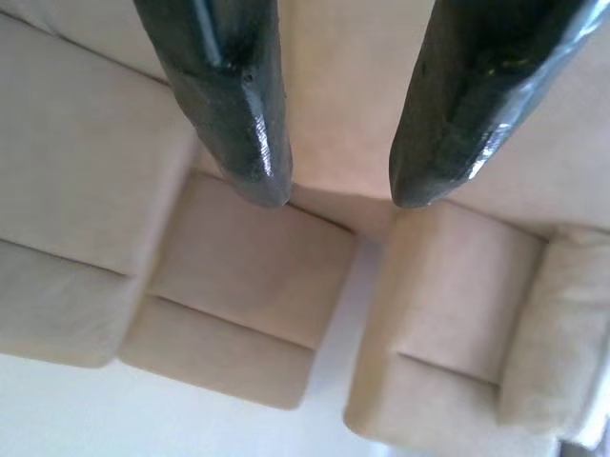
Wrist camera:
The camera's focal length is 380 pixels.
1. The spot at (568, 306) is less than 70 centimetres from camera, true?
no
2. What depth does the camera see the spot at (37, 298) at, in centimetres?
roughly 82.0 centimetres
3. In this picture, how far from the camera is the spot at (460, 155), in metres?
roughly 0.069 metres
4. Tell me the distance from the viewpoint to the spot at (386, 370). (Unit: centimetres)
roughly 87.3 centimetres
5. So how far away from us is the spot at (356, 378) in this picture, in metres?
roughly 0.935 metres
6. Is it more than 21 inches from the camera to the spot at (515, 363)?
yes
